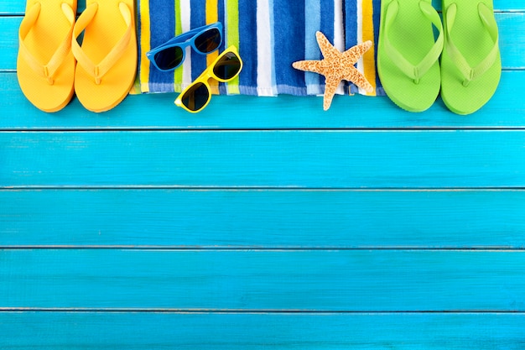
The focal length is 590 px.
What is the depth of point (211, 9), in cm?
107.9
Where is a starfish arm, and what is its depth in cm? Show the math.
Location: (330, 91)
Endpoints: (324, 110), (333, 76)
Size in pixels = sqrt((333 - 324)^2 + (110 - 76)^2) = 35 px
Real size: about 6.1 cm
Distance from the camera = focal length * real size / size in pixels = 590 * 6.1 / 35 = 102.8 cm
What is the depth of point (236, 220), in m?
1.079
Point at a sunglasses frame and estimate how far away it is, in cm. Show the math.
Location: (184, 44)
Endpoints: (149, 60), (221, 27)
Size in pixels = sqrt((221 - 149)^2 + (60 - 27)^2) = 79 px
Real size: about 14.1 cm
Distance from the camera = focal length * real size / size in pixels = 590 * 14.1 / 79 = 105.3 cm
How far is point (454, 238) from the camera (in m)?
1.072
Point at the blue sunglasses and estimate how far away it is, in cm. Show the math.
Location: (184, 40)
Endpoints: (151, 61), (221, 30)
Size in pixels = sqrt((221 - 151)^2 + (61 - 30)^2) = 77 px
Real size: about 13.8 cm
Distance from the camera = focal length * real size / size in pixels = 590 * 13.8 / 77 = 105.7 cm
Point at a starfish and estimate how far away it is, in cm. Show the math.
Location: (336, 67)
Endpoints: (293, 62), (372, 86)
Size in pixels = sqrt((372 - 293)^2 + (86 - 62)^2) = 83 px
Real size: about 14.6 cm
Distance from the camera = focal length * real size / size in pixels = 590 * 14.6 / 83 = 103.8 cm
